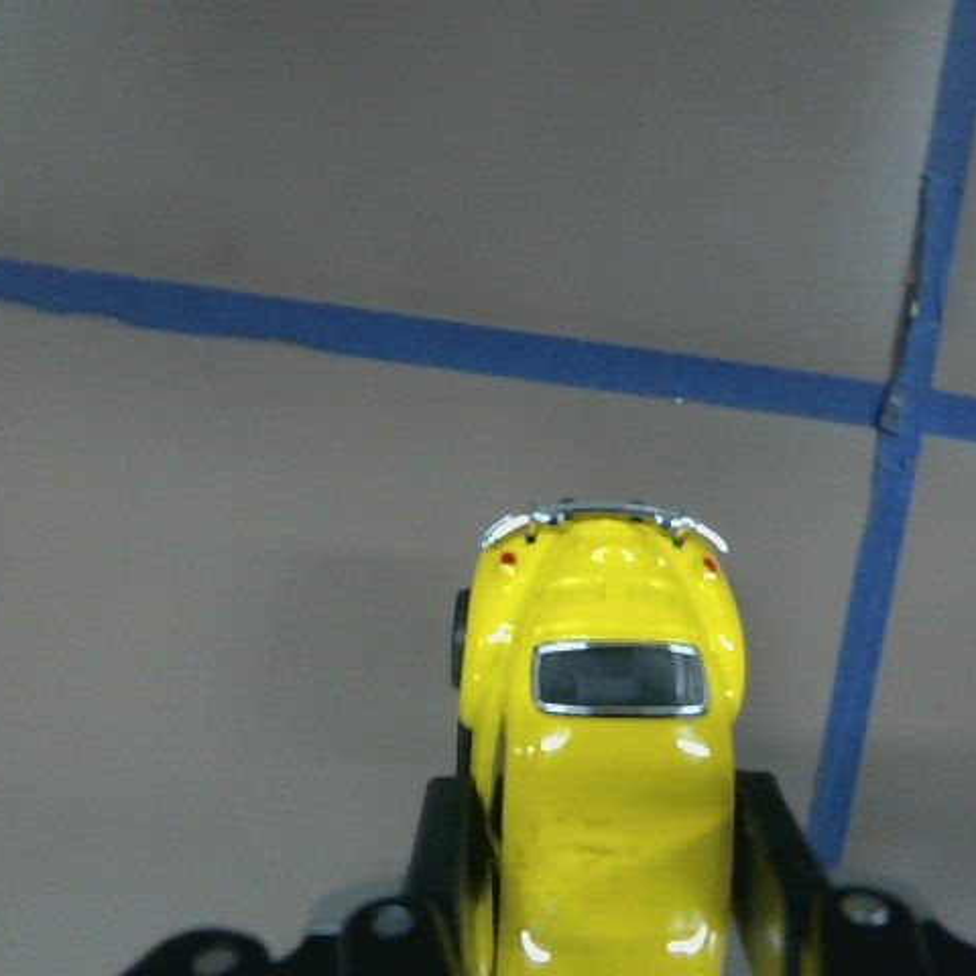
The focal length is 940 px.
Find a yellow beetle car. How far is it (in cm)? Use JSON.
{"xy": [598, 649], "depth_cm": 13.7}
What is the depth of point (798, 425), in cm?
20.5
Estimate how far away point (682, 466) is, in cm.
20.3
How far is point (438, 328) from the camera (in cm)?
19.4
